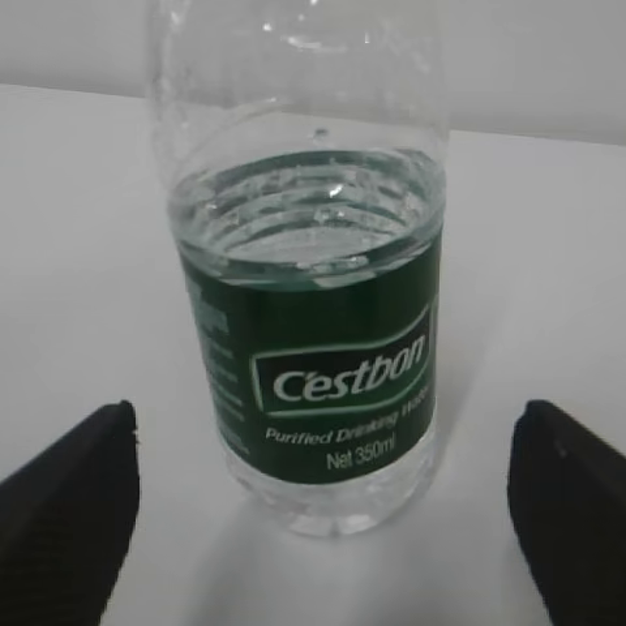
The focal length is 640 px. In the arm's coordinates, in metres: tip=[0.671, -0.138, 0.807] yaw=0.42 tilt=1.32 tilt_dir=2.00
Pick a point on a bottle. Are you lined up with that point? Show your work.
Bottle: pixel (309, 327)
Going straight down, the gripper lands at: (329, 566)
Gap right in the image ≈ -0.001 m
Gap up in the image ≈ 0.012 m
Image right, in the arm's axes = (cos(yaw), sin(yaw)) = (cos(0.42), sin(0.42)) = (0.913, 0.408)
Image up, in the arm's axes = (-sin(yaw), cos(yaw)) = (-0.408, 0.913)
Move = gap right × image right + gap up × image up = -0.001 × (0.913, 0.408) + 0.012 × (-0.408, 0.913) = (-0.006, 0.011) m
Target = tip + move = (0.671, -0.138) + (-0.006, 0.011) = (0.665, -0.127) m
Length of the move = √((-0.006)² + 0.011²) = 0.013 m
Lined up (within 0.02 m)? 0.013 < 0.02, so yes
